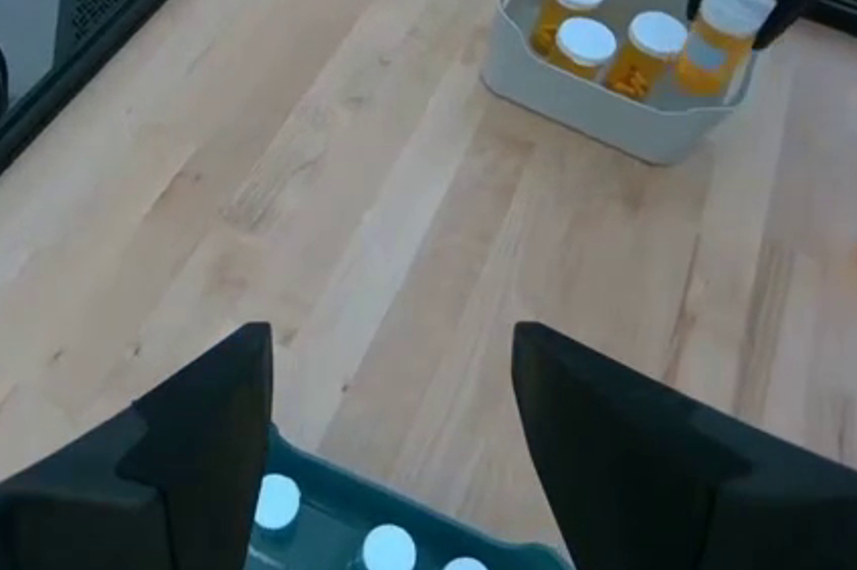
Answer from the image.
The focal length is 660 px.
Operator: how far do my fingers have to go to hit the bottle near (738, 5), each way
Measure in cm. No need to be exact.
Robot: 25 right, then 6 up, then 35 forward
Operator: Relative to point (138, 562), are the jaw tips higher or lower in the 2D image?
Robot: higher
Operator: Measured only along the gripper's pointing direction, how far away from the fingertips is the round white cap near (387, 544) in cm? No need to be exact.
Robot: 16
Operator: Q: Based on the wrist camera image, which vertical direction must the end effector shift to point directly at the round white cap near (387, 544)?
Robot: down
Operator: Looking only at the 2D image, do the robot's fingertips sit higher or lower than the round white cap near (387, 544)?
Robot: higher
